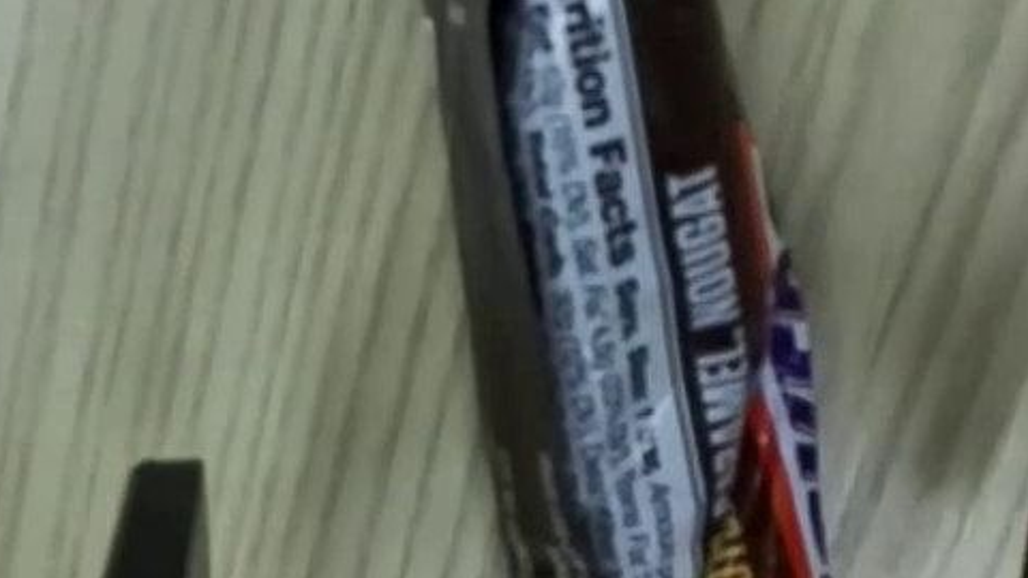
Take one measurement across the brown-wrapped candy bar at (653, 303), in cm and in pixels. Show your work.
Real size ~ 3.5 cm
Endpoints: (471, 330), (800, 283)
Apparent size = sqrt((800 - 471)**2 + (330 - 283)**2) = 332 px
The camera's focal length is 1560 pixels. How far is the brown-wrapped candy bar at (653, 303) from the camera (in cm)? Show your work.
Distance = focal length * real size / apparent size = 1560 * 3.5 / 332 = 16.4 cm
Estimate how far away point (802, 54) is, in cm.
16.7
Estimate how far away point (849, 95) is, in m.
0.17
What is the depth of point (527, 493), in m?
0.16
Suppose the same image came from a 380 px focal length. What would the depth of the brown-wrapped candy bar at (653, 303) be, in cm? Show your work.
Distance = focal length * real size / apparent size = 380 * 3.5 / 332 = 4.0 cm
